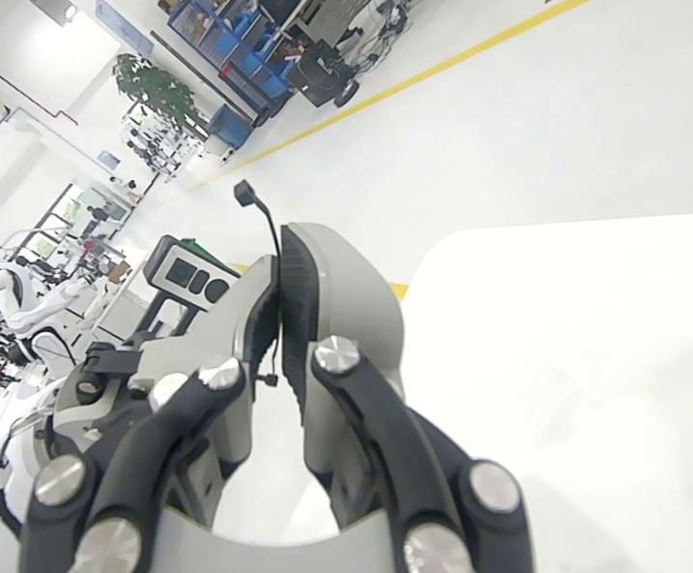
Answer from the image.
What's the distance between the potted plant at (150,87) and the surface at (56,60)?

195.5 centimetres

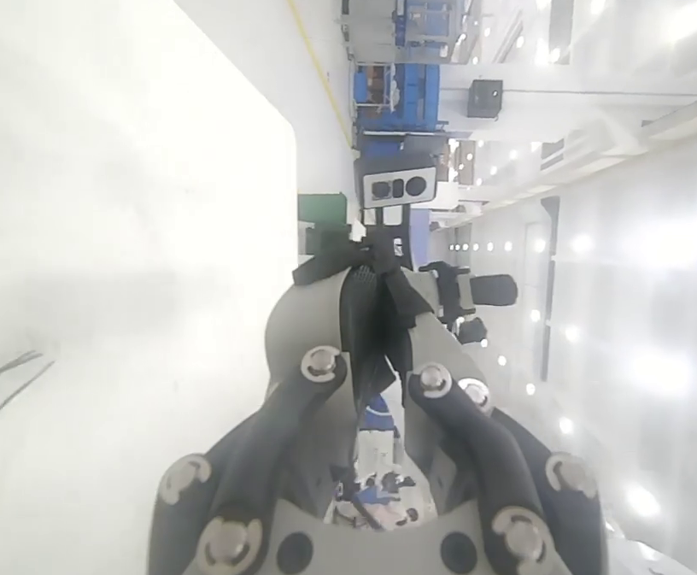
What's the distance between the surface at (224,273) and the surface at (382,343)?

43.2 centimetres

